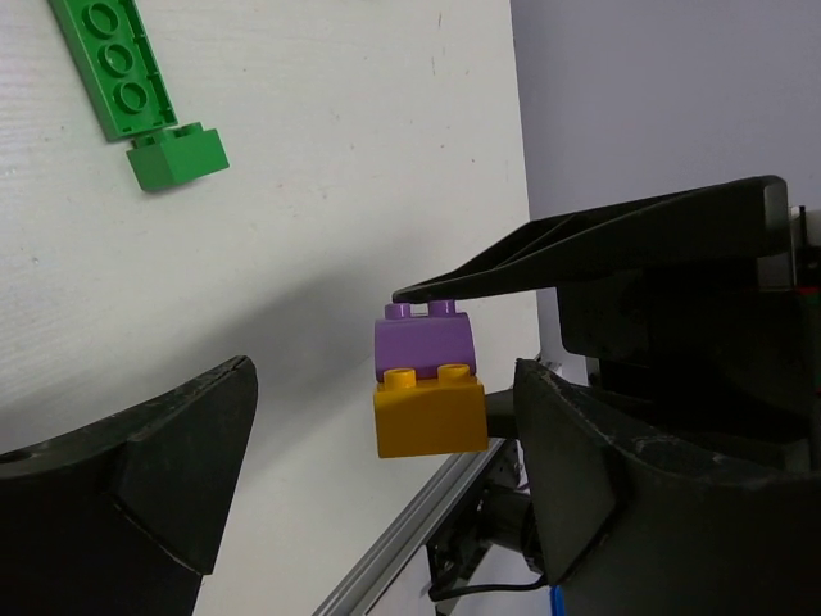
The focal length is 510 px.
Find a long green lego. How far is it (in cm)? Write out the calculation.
Pixel: (104, 31)
Edges: (81, 74), (149, 47)
Apparent size = √((149 - 81)² + (74 - 47)²) = 73 px
Actual size ≈ 3.4 cm
Distance = focal length × actual size / apparent size = 510 × 3.4 / 73 = 23.8 cm
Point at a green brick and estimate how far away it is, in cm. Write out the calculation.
Pixel: (167, 159)
Edges: (134, 169), (220, 141)
Apparent size = √((220 - 134)² + (169 - 141)²) = 90 px
Actual size ≈ 4.3 cm
Distance = focal length × actual size / apparent size = 510 × 4.3 / 90 = 24.4 cm
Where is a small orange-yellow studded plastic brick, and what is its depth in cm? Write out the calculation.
Pixel: (426, 416)
Edges: (375, 414), (483, 406)
Apparent size = √((483 - 375)² + (414 - 406)²) = 108 px
Actual size ≈ 3.1 cm
Distance = focal length × actual size / apparent size = 510 × 3.1 / 108 = 14.6 cm
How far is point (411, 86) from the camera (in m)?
0.421
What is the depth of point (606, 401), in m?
0.180
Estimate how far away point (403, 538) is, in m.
0.455
